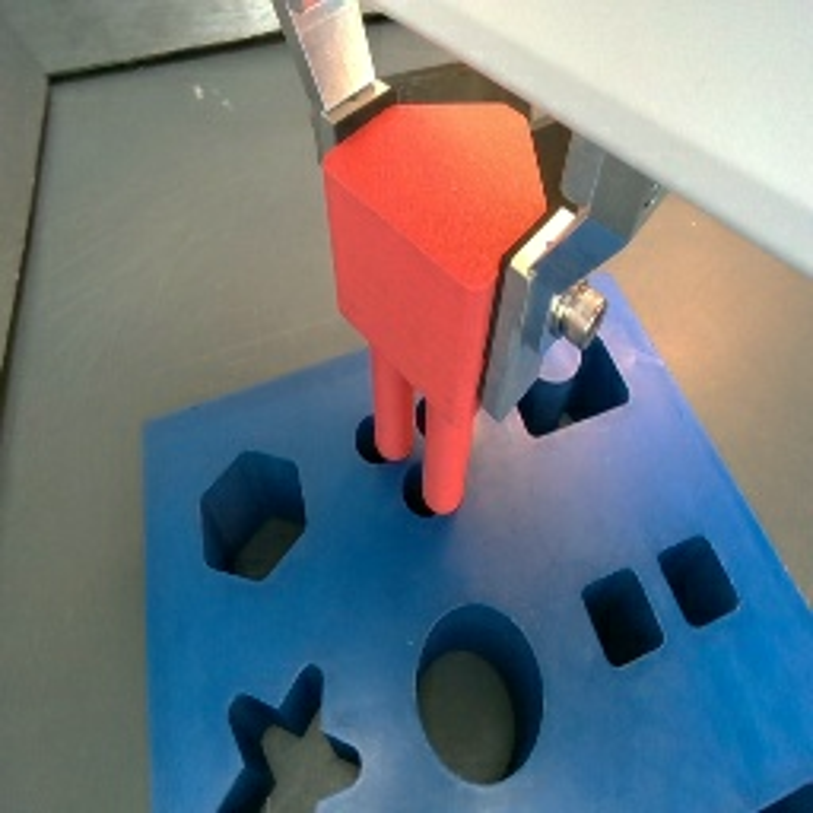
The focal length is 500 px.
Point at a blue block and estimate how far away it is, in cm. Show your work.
Pixel: (652, 649)
Opposite edges: (147, 544), (766, 544)
Size in the image = 766 - 147 = 619 px
True size ≈ 23.6 cm
Distance = focal length × true size / size in the image = 500 × 23.6 / 619 = 19.1 cm
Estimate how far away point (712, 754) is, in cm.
15.8
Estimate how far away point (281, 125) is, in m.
0.385
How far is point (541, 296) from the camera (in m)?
0.109
